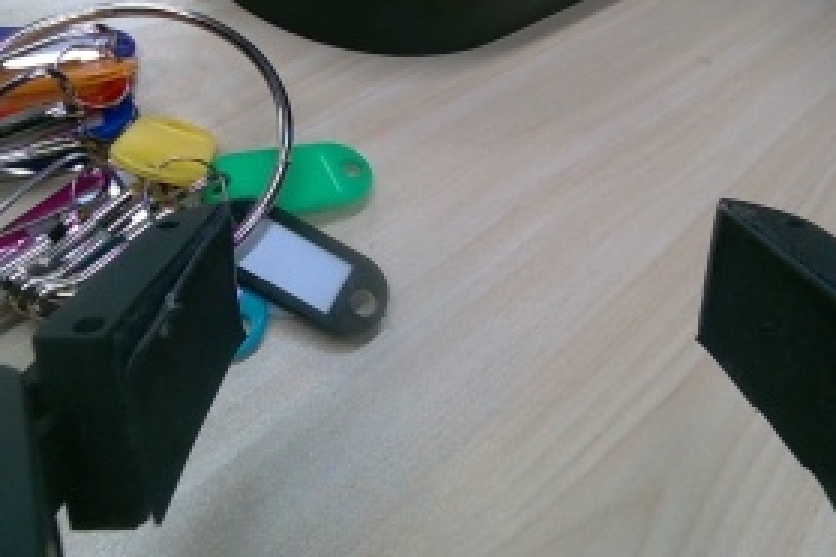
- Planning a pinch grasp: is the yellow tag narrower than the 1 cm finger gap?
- no
